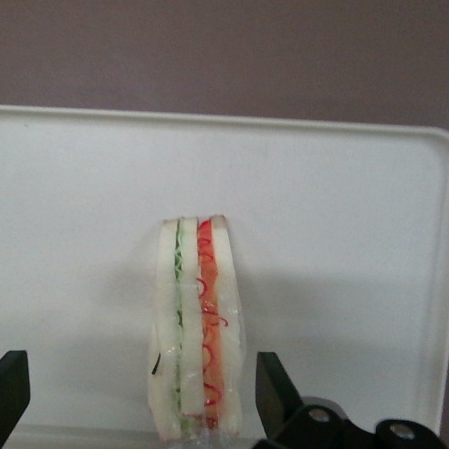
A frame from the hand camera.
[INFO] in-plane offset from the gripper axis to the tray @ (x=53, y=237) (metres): 0.079 to the left; 0.027 up
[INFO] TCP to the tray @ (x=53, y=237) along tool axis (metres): 0.136
